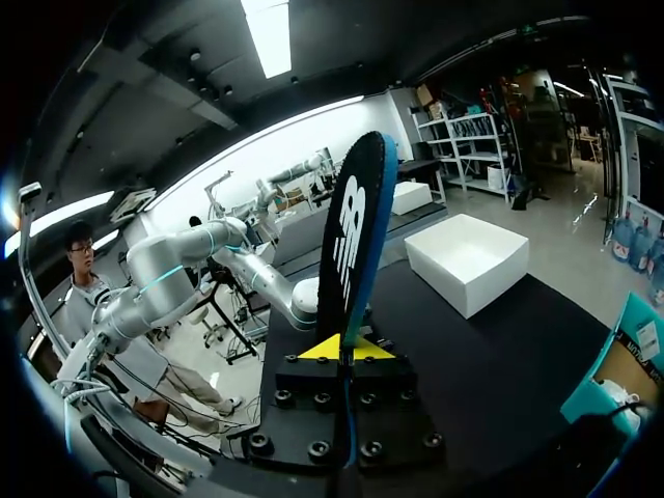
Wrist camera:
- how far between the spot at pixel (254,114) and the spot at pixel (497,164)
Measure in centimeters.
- 479.4 centimeters.
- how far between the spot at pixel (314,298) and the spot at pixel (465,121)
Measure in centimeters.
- 377.7 centimeters.
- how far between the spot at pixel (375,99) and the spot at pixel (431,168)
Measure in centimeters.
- 228.0 centimeters.
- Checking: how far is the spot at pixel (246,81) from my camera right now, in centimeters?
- 259.2 centimeters.
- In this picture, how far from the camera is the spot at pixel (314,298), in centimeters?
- 56.4 centimeters.
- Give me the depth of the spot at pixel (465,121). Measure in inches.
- 107.5 inches.
